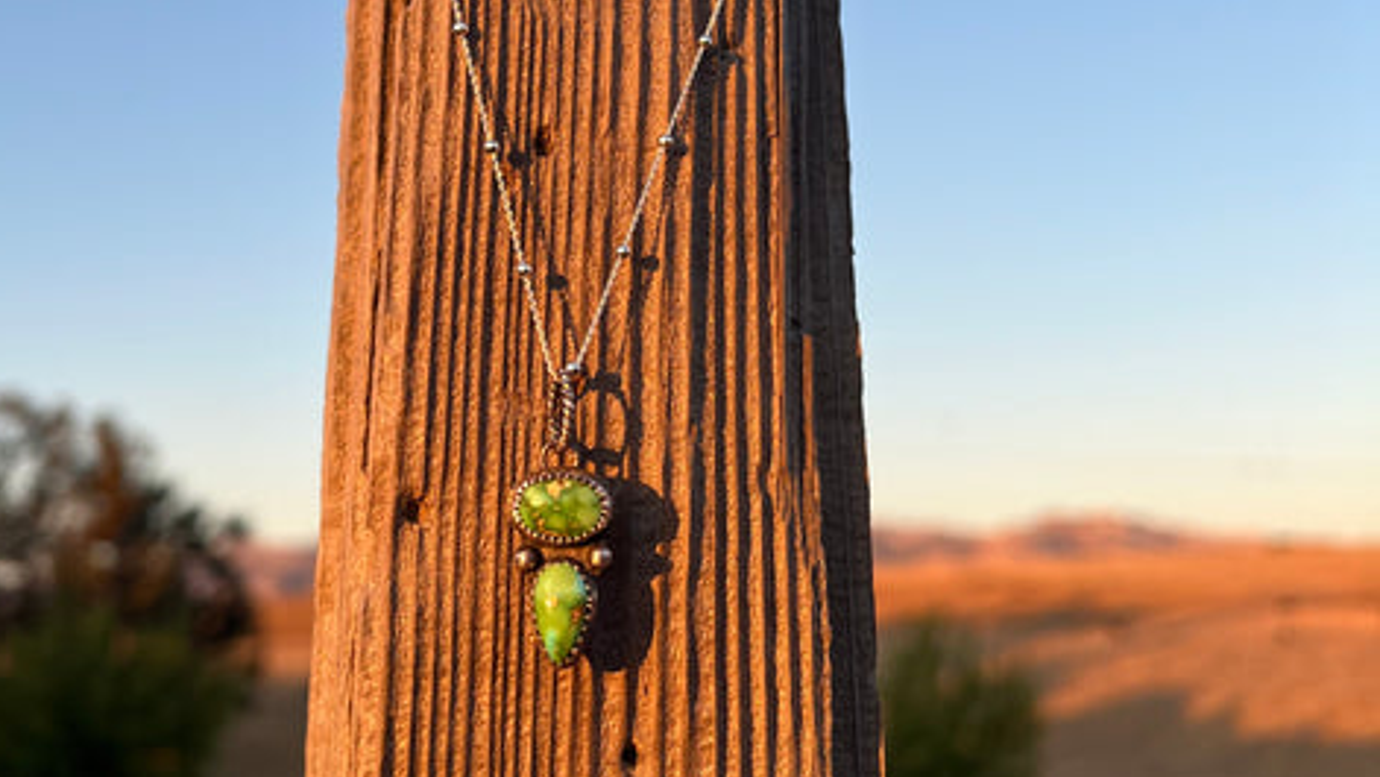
[INFO] the necklace observed depth: 39.6 centimeters
[INFO] the turquoise pendant width estimate: 1.4 centimeters
